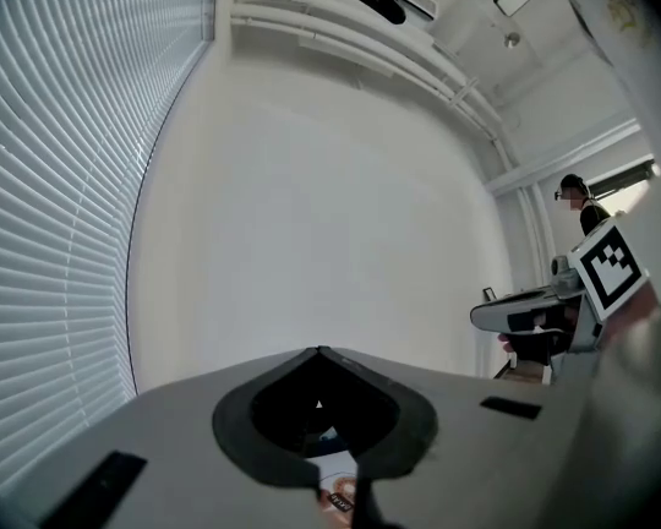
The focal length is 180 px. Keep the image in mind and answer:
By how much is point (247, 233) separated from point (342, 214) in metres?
0.443

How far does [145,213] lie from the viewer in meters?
0.365

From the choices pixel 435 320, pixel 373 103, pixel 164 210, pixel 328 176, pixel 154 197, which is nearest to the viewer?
pixel 154 197

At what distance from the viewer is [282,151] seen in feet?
2.635

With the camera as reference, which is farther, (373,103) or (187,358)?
(373,103)

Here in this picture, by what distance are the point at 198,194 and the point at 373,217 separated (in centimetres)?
83.4

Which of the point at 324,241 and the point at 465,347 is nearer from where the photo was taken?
the point at 324,241

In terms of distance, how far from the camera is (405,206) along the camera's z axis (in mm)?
1058

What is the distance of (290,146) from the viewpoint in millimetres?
826

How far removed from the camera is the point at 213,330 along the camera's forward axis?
58.2 cm

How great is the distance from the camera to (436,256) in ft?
3.588

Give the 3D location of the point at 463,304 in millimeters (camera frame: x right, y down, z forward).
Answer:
(929, 279, 1149)

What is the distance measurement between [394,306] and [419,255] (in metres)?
0.350

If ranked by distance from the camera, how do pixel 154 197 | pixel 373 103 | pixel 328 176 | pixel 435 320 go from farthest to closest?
pixel 373 103
pixel 435 320
pixel 328 176
pixel 154 197

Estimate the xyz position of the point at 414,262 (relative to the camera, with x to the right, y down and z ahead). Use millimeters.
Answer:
(472, -9, 1005)

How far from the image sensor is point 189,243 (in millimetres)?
586

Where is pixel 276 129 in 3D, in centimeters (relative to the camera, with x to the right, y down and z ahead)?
(-27.4, -71.4, 81.0)

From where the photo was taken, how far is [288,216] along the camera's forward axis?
2.507 feet

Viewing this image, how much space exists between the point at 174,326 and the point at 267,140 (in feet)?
3.041

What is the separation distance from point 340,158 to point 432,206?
710 mm

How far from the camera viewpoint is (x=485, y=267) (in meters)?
1.361

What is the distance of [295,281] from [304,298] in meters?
0.078

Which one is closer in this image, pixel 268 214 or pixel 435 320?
pixel 268 214
